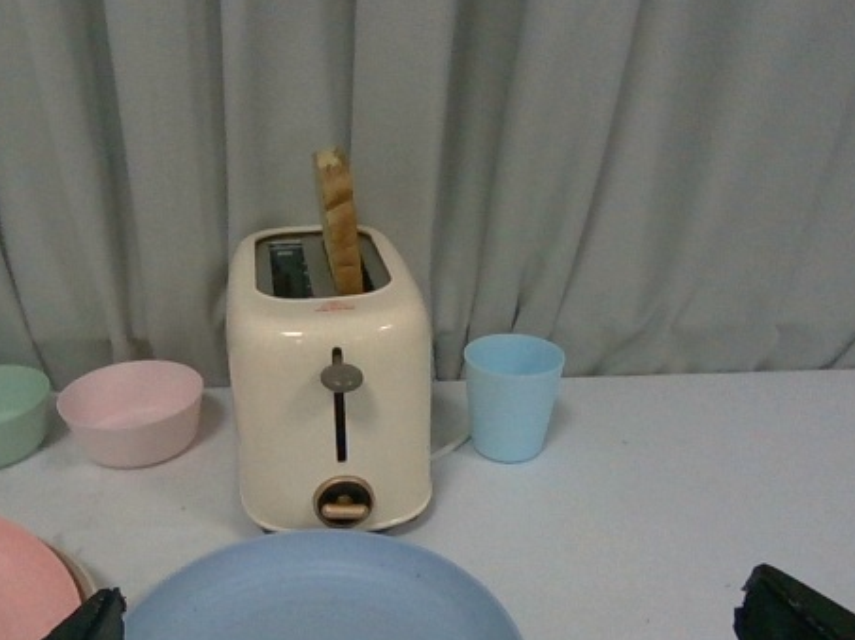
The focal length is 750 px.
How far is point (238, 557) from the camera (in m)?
0.474
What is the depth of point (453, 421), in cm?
66.0
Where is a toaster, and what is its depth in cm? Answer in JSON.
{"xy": [327, 367], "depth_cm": 44.3}
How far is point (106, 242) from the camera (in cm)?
62.3
